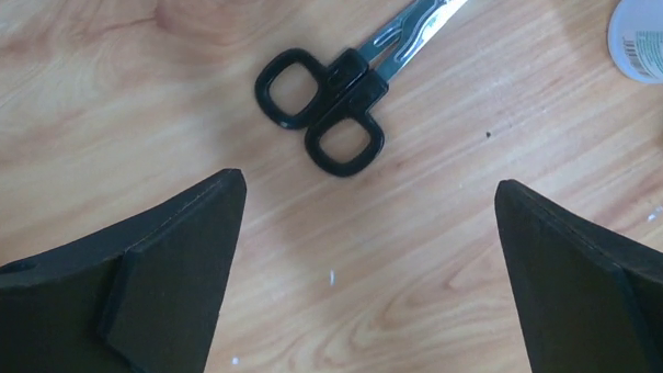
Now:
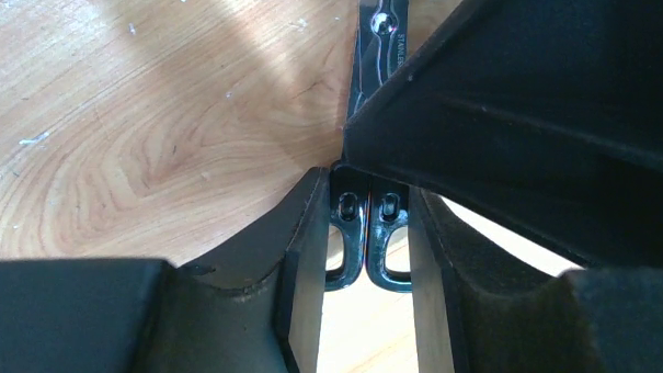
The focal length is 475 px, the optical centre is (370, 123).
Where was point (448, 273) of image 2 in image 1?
on the gripper
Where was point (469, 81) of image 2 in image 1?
moved
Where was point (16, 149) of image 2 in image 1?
out of view
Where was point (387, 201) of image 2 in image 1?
out of view
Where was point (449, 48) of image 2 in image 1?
moved
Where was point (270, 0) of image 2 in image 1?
out of view
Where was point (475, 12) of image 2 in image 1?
moved
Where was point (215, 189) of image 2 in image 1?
out of view
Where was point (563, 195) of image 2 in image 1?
out of view
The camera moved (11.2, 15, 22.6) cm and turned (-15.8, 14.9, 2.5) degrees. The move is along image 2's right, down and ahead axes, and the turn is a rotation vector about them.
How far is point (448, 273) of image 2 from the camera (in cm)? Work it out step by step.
Same point in image 1: it moves with the camera, so can't triangulate
Depth by eye ≈ 7.3 cm
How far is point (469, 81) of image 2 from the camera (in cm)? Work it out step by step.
Same point in image 1: it moved, so can't triangulate
Depth by eye ≈ 9.9 cm
